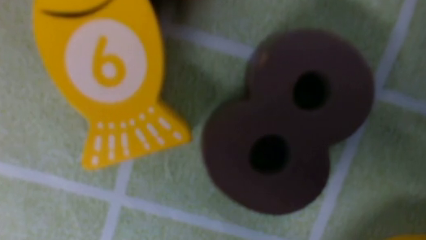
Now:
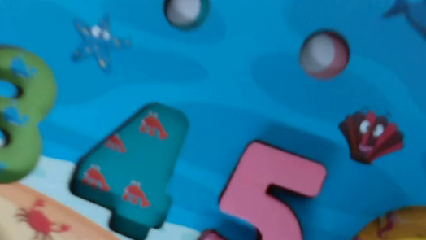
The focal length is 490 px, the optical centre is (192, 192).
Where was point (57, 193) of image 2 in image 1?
out of view
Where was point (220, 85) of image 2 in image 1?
out of view
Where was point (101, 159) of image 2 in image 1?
out of view
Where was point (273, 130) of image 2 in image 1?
out of view
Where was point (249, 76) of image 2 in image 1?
out of view
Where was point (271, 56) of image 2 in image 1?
out of view
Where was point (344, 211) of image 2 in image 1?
out of view
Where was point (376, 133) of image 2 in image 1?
out of view
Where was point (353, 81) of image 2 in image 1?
out of view
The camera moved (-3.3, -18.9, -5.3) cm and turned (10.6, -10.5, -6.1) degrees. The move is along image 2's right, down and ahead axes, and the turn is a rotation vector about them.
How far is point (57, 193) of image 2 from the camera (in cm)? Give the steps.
In image 1: out of view, so can't triangulate
Estimated depth ≈ 14.1 cm
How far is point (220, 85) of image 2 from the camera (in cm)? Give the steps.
In image 1: out of view, so can't triangulate
Estimated depth ≈ 13.0 cm
